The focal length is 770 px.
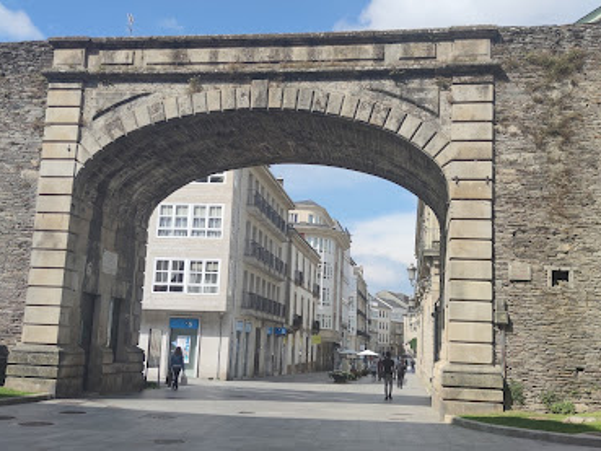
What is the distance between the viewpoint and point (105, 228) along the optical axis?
1857cm

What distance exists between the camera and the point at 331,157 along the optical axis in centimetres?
1984

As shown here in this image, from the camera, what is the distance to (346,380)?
39011 mm

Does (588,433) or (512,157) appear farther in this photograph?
(512,157)

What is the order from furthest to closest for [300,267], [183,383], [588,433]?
1. [300,267]
2. [183,383]
3. [588,433]

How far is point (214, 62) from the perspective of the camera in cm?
1677

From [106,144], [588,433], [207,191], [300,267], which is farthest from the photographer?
[300,267]

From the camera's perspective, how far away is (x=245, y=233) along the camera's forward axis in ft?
130

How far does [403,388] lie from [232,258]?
10.1 m

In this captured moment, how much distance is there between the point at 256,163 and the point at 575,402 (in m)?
10.2

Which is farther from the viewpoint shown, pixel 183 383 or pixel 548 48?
pixel 183 383

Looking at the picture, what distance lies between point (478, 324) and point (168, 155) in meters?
8.55

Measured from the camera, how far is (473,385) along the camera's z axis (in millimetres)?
14201

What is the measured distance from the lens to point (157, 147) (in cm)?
1796

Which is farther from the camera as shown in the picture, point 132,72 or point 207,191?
point 207,191

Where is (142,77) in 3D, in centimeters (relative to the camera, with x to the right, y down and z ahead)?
(-348, -326, 1687)

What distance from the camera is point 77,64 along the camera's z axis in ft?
56.3

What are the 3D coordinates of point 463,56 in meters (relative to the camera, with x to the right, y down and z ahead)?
(3.36, -3.50, 15.92)

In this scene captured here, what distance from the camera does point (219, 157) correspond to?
19735 millimetres

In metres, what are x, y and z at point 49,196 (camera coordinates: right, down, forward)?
(-5.45, -0.64, 16.62)

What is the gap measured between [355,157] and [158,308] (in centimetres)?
1953

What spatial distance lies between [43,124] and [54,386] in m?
5.80

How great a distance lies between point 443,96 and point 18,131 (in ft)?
30.9
